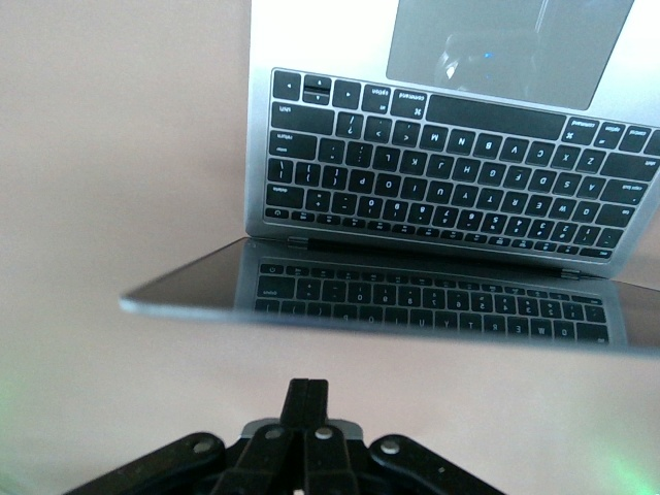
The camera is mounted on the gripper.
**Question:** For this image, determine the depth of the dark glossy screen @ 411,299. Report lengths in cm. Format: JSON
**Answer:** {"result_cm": 24.8}

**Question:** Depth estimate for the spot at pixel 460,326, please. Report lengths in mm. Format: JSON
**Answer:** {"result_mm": 236}

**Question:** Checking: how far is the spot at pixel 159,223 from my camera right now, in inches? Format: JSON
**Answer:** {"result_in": 11.8}

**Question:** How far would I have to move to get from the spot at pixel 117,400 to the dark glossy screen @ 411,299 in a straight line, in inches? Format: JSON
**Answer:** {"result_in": 12.6}

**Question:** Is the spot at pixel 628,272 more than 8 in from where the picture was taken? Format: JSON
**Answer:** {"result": true}

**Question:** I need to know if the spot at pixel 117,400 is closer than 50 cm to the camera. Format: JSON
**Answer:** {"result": true}

